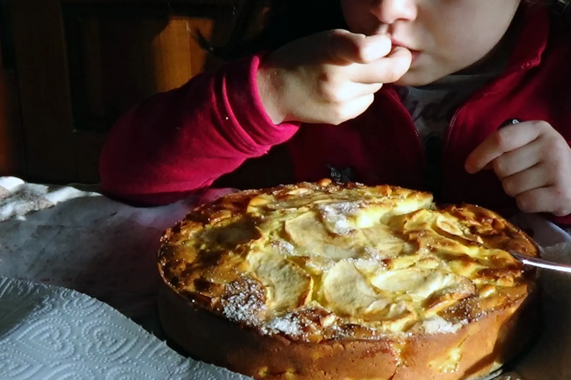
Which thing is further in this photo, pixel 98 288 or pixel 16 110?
pixel 16 110

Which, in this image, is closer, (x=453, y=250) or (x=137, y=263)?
(x=453, y=250)

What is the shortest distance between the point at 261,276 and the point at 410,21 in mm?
361

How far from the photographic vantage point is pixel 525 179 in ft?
2.40

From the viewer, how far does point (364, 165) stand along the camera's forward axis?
952mm

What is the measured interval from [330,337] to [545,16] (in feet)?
1.94

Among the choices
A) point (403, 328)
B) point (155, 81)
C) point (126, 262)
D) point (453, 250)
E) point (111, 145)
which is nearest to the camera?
point (403, 328)

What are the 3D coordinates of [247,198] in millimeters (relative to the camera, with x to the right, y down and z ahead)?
(-43, 10, 730)

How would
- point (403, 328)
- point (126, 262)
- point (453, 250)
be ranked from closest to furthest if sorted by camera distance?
point (403, 328), point (453, 250), point (126, 262)

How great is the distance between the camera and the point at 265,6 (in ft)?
3.82

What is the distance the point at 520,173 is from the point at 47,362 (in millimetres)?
529

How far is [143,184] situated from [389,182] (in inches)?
13.5

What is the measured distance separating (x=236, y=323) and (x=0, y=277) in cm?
25

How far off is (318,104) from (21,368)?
434 millimetres

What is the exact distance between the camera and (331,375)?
49cm

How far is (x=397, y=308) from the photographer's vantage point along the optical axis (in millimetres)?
513

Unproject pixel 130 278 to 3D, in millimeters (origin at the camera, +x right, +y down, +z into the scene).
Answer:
(-170, 97, 715)

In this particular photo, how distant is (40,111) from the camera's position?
69.4 inches

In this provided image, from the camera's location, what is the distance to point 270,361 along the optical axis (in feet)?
1.62

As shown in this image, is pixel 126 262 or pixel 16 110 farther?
pixel 16 110

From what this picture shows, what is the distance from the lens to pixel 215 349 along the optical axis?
1.70 ft

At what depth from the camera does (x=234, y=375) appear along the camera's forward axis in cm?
48

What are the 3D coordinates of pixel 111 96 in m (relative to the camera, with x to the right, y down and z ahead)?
(-0.46, -0.25, 1.71)
